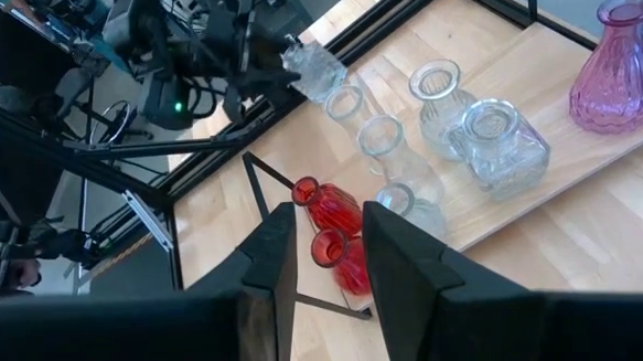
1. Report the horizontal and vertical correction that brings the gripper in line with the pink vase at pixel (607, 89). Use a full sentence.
The in-plane displacement between the gripper axis and the pink vase at pixel (607, 89) amounts to 29.0 cm right and 0.1 cm up.
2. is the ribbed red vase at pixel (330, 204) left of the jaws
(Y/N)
N
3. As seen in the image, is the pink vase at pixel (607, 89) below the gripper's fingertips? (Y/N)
N.
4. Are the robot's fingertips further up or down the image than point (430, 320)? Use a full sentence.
In the image, the robot's fingertips appear further up.
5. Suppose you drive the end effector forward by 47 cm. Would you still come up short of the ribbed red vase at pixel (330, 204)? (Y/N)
N
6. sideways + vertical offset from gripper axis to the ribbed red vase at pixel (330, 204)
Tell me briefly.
It's 3.9 cm right and 14.5 cm down.
